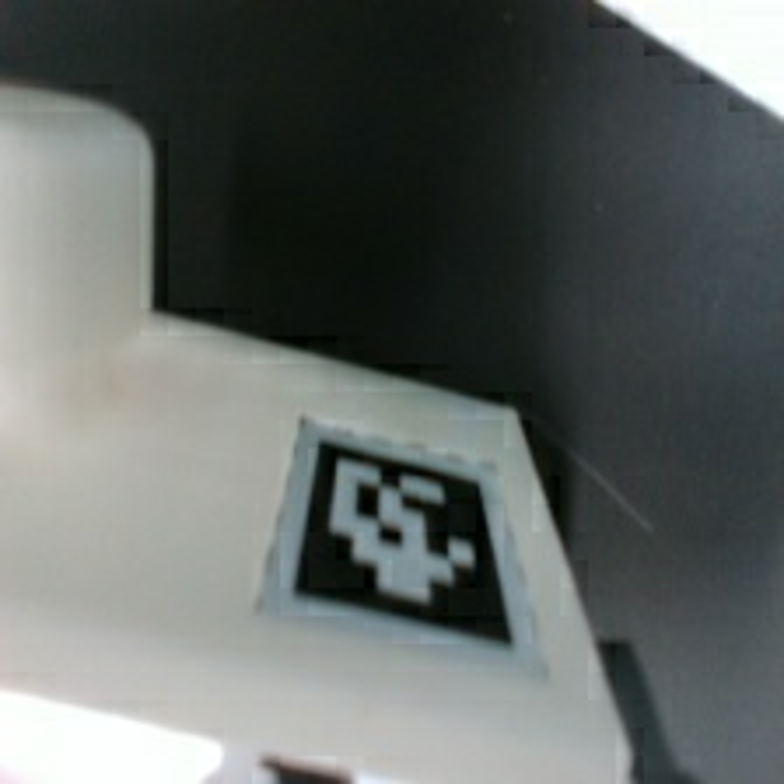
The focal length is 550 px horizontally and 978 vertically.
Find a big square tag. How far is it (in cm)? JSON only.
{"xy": [376, 533], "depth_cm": 5.8}
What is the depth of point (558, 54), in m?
0.077
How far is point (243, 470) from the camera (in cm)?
6.0
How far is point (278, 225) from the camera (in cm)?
8.1
